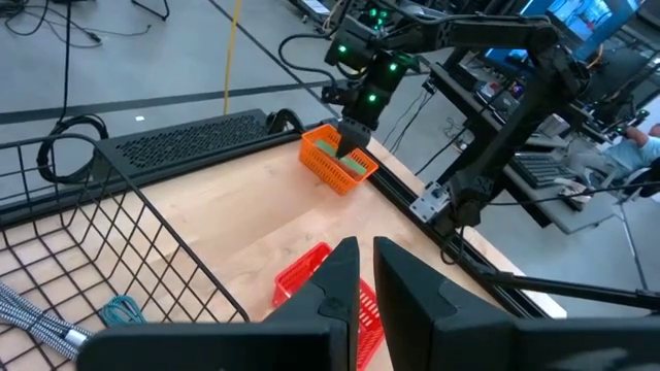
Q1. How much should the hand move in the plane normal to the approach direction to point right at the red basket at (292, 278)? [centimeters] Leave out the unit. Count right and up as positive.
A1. [-7, -23]

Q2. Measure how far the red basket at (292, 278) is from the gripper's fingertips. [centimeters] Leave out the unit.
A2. 39

